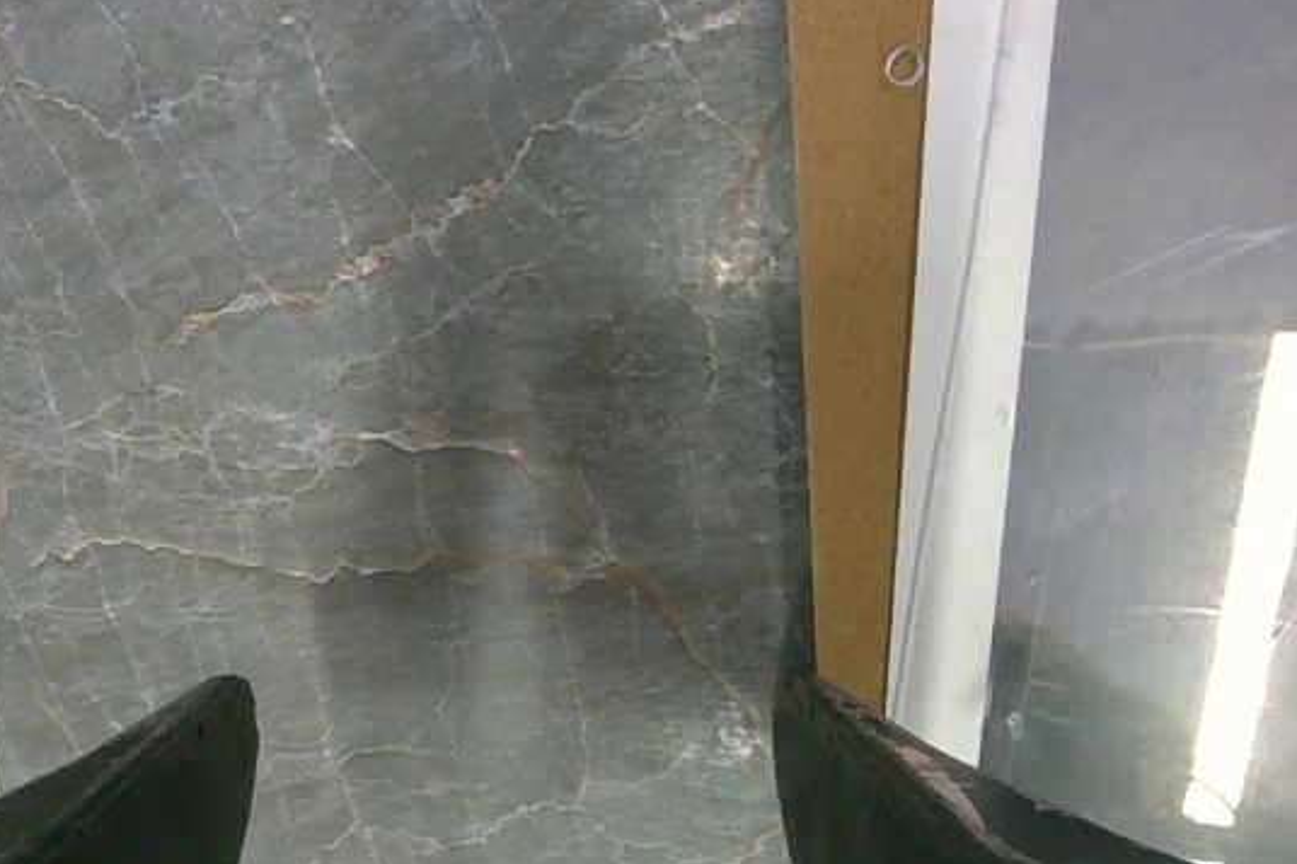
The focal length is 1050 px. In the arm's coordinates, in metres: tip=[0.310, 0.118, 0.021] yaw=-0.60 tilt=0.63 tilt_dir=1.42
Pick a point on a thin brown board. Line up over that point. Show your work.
Thin brown board: at (860, 107)
Going straight down, the gripper lands at: (538, 664)
Error right in the picture ≈ 0.041 m
Error up in the picture ≈ 0.078 m
Picture right, in the arm's axes = (cos(yaw), sin(yaw)) = (cos(-0.60), sin(-0.60)) = (0.825, -0.565)
Picture up, in the arm's axes = (-sin(yaw), cos(yaw)) = (0.565, 0.825)
Move = error right · picture right + error up · picture up = 0.041 · (0.825, -0.565) + 0.078 · (0.565, 0.825) = (0.078, 0.041) m
New position = tip + move = (0.310, 0.118) + (0.078, 0.041) = (0.388, 0.159) m
Distance to move = √(0.078² + 0.041²) = 0.088 m
Already lined up (within 0.02 m)? 0.088 ≥ 0.02, so no
